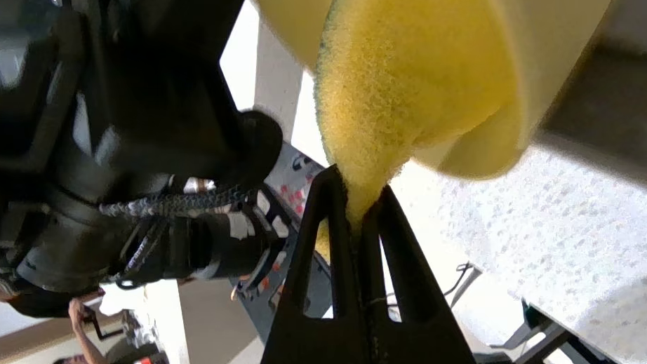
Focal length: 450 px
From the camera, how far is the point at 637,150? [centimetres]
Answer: It's roughly 23.9cm from the lens.
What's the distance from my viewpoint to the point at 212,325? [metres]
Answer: The point at 212,325 sits about 1.629m away.
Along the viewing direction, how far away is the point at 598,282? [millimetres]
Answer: 244mm, roughly.
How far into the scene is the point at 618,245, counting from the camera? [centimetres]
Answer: The depth is 23.0cm.
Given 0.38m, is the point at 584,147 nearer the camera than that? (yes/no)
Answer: yes
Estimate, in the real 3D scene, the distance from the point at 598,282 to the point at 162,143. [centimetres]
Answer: roughly 23.1cm
